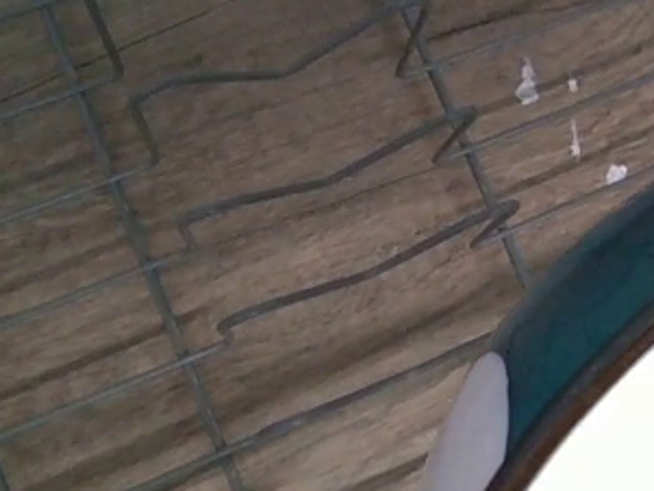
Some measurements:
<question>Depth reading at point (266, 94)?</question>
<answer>about 294 mm</answer>
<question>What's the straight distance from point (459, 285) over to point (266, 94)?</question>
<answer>about 93 mm</answer>
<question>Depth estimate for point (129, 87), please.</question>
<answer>about 292 mm</answer>
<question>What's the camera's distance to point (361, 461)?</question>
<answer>about 278 mm</answer>
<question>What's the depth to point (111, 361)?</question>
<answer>about 277 mm</answer>
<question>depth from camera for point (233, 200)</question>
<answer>about 288 mm</answer>
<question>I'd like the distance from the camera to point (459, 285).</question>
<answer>about 289 mm</answer>
